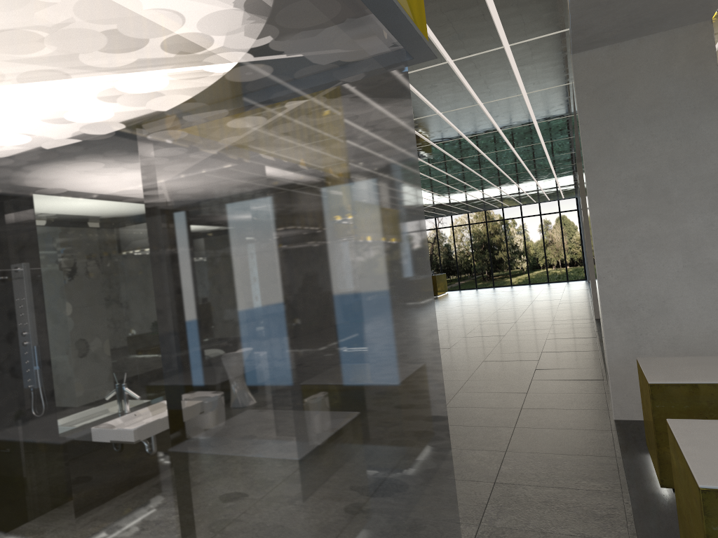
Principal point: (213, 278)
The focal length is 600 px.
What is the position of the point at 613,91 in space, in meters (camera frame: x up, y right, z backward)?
(2.66, 5.70, -8.51)

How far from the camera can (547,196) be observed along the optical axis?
38946mm

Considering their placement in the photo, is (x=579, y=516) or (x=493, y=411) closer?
(x=579, y=516)

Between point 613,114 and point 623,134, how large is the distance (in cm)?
32

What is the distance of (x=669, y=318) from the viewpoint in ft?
27.2

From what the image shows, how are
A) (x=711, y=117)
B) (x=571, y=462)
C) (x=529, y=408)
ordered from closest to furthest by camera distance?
(x=571, y=462) → (x=711, y=117) → (x=529, y=408)

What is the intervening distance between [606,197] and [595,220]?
1.16ft

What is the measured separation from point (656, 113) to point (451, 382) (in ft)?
20.6

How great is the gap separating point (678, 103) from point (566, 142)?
1244cm

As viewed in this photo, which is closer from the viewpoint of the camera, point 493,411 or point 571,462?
point 571,462

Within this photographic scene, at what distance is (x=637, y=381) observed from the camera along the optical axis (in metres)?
8.53

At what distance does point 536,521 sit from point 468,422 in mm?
3750

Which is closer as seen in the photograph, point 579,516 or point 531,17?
point 579,516

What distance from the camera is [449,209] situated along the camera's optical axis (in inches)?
1596

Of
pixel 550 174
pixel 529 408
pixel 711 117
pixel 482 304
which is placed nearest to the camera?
pixel 711 117

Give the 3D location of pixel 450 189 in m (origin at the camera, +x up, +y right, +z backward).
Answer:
(4.30, 11.49, -28.99)

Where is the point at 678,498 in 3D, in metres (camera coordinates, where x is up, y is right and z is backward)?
(-1.66, 3.50, -4.51)

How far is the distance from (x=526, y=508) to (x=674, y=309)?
4355 millimetres

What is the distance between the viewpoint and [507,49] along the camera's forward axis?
9.98 meters

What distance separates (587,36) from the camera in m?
8.07

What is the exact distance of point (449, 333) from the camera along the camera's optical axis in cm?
2080

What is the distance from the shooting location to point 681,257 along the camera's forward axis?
26.9 ft

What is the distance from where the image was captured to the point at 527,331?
19022 mm
